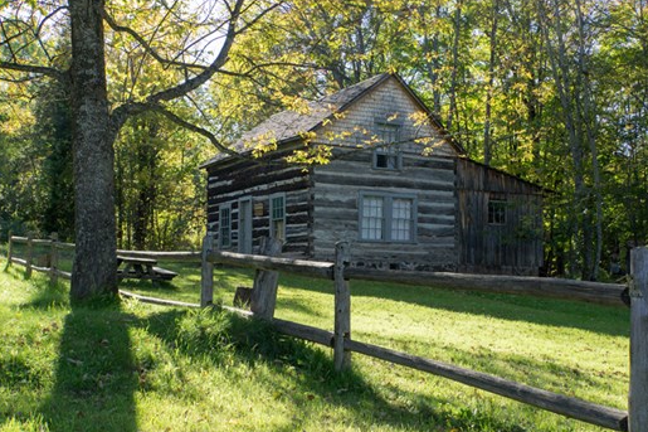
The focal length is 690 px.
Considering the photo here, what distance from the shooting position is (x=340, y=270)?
7.48 m

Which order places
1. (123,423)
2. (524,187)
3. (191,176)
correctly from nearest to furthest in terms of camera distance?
1. (123,423)
2. (524,187)
3. (191,176)

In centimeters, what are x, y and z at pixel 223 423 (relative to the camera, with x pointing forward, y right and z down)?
(560, -81, 168)

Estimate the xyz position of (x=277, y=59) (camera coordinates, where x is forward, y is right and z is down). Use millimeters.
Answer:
(13460, -900, -3021)

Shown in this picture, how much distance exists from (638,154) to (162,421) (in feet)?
78.0

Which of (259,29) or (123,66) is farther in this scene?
(123,66)

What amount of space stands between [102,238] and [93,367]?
167 inches

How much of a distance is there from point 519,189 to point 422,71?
12.0 m

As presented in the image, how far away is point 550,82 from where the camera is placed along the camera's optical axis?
29.4 meters

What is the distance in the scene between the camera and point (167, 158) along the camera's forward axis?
140 feet

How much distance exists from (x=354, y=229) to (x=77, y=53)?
15.0 metres

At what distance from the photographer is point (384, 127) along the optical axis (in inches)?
988

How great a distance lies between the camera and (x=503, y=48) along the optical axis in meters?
33.6

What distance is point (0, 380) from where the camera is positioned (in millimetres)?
6197

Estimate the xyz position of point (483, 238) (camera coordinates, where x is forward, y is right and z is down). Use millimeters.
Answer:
(27046, 6275, 889)

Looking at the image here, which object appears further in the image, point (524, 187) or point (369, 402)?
point (524, 187)

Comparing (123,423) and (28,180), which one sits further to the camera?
(28,180)

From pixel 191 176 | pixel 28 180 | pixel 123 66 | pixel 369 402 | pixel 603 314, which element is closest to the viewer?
pixel 369 402

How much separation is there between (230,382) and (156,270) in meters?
11.1

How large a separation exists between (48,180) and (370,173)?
17271 millimetres

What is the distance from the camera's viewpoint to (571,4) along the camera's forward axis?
2578 centimetres

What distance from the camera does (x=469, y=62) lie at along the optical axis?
114 ft

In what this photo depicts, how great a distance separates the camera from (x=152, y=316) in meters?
8.71
